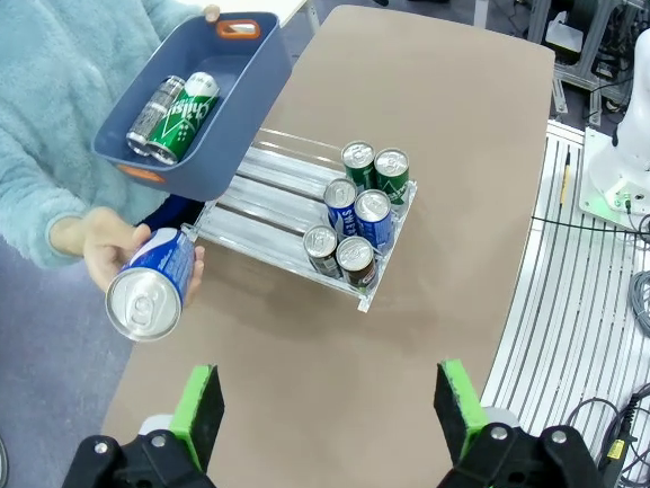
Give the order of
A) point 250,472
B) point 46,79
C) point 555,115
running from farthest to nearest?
point 555,115 > point 250,472 > point 46,79

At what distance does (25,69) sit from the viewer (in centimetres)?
42.7

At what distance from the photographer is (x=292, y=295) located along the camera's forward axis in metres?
0.69

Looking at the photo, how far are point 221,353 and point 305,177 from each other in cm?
36.2

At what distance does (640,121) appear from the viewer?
0.57 metres

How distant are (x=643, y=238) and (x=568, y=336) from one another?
323mm

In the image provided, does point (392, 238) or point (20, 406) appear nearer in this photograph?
point (392, 238)

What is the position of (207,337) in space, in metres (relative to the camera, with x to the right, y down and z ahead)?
(-0.208, 0.166, 0.687)

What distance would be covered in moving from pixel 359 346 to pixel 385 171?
27.9 cm

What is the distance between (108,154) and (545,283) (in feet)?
2.70

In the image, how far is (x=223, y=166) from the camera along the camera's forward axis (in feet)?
1.60

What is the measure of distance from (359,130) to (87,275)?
1734mm

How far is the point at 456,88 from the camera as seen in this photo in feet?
2.64

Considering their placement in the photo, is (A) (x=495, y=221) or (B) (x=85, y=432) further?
(B) (x=85, y=432)

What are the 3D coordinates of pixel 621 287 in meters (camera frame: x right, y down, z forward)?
(0.640, 0.095, 0.709)

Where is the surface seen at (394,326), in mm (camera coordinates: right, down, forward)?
(113, 133, 642)

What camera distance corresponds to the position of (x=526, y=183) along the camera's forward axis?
69.6 cm

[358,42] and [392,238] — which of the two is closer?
[392,238]

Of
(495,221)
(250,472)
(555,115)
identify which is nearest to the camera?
(250,472)

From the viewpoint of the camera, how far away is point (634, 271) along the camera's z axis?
71.4 cm

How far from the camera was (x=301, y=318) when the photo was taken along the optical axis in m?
0.67

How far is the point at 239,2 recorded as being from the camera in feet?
3.59

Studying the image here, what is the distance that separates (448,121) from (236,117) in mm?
475
